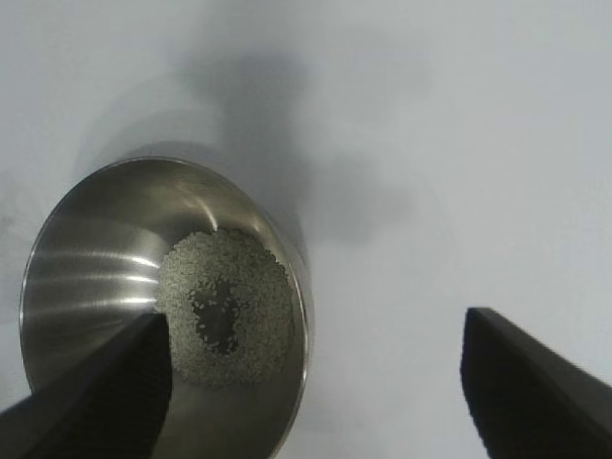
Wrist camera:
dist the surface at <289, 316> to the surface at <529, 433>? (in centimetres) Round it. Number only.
28
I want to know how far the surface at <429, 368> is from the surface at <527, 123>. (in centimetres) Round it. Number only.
17
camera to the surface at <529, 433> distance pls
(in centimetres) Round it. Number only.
9
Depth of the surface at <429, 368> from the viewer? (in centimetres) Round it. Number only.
34
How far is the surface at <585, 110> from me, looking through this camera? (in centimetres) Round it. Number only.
32
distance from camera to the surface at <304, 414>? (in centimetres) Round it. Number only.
36
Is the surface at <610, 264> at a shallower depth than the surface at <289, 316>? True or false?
True.
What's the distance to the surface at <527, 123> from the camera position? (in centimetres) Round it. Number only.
33
